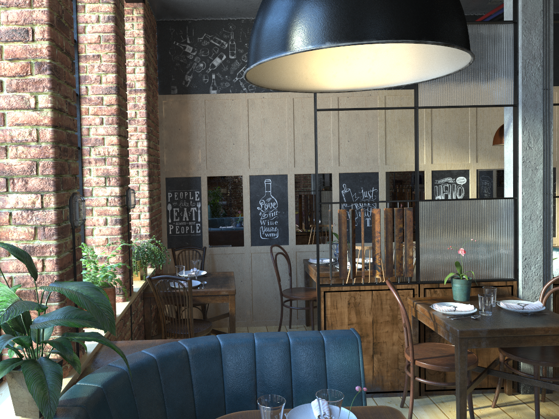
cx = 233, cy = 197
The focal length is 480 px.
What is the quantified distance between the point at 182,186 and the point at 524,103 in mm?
3189

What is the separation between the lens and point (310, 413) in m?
1.93

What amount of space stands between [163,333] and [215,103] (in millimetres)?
2519

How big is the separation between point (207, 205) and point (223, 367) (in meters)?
2.96

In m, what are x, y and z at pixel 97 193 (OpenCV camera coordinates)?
(-0.89, -0.02, 3.14)

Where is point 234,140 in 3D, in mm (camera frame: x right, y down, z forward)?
(5, -607, 5155)

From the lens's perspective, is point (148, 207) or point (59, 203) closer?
point (59, 203)

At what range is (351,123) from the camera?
5.18 meters

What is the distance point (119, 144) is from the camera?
314cm

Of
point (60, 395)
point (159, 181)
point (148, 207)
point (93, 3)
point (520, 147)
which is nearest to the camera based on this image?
point (60, 395)

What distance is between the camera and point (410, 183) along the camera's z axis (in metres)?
5.22

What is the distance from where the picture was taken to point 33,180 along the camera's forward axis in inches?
75.6

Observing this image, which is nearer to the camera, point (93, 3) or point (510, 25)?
point (93, 3)

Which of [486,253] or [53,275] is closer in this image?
[53,275]

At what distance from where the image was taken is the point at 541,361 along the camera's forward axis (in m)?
2.93

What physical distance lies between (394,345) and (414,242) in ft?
6.58

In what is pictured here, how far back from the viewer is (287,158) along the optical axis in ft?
16.9

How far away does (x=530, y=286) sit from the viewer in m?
3.45

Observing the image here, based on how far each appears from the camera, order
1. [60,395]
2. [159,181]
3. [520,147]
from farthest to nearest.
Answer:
[159,181] → [520,147] → [60,395]

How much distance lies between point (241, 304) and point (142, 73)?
8.58 ft

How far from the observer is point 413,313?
339cm

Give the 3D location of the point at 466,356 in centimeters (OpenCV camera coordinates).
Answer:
(132, 91, 273)

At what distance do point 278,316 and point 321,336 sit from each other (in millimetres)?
2911
